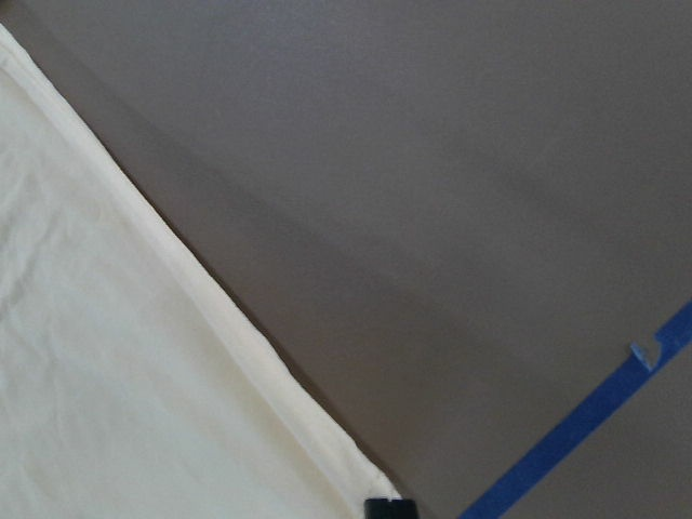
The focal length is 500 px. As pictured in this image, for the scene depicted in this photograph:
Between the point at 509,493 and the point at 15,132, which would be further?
the point at 15,132

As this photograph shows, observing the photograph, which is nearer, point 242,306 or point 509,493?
point 509,493

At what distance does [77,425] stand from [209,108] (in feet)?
0.54

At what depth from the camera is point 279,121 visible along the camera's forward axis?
0.750ft

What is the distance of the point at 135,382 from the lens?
23.5cm

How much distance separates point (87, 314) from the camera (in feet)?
0.80

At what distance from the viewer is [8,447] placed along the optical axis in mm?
250

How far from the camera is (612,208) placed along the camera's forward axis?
189 mm

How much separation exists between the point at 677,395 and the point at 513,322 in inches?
2.40

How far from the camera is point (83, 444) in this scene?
0.24 metres

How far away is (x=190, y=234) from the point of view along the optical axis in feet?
0.77

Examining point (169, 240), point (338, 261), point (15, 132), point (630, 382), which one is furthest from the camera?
point (15, 132)

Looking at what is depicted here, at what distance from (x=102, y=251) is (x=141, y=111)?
0.236ft

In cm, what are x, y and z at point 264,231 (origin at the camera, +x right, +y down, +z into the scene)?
(-3.8, -1.2, 22.6)

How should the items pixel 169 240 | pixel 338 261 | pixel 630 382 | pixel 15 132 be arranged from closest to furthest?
1. pixel 630 382
2. pixel 338 261
3. pixel 169 240
4. pixel 15 132

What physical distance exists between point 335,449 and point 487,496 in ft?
0.20

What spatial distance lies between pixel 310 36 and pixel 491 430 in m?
0.19

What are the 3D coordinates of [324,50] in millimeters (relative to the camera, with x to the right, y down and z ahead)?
(-10, -94, 225)

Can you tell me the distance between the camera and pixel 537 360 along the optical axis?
0.629ft

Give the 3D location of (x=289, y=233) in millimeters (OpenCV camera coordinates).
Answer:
(-26, -11, 223)

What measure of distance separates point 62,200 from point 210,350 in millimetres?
113

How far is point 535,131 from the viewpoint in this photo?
0.20m

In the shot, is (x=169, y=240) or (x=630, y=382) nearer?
(x=630, y=382)
